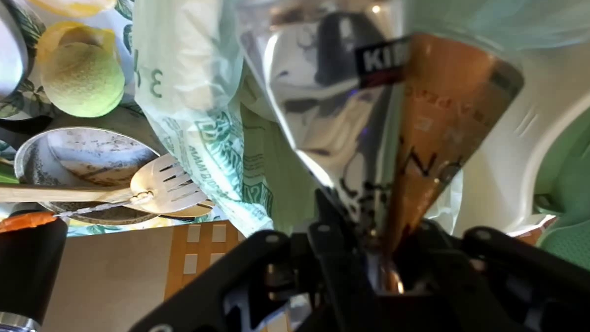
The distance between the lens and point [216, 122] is 0.174 meters.
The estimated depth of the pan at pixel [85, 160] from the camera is 0.449 meters.
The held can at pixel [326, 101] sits 0.119 meters from the camera.
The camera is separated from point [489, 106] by 0.117 meters.
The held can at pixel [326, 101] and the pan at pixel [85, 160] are 0.428 meters apart.
